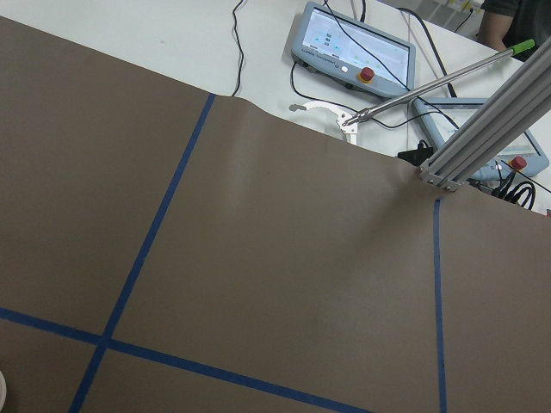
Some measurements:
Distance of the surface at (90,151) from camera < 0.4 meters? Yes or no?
No.
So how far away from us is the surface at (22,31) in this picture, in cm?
I'd estimate 59 centimeters.
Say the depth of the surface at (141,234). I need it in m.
That's 0.49 meters.
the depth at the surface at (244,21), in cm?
Roughly 92 centimeters from the viewpoint.
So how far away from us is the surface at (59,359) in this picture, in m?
Estimated at 0.40 meters.
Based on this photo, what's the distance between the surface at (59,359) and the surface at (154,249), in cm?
Roughly 15 centimeters in a straight line.
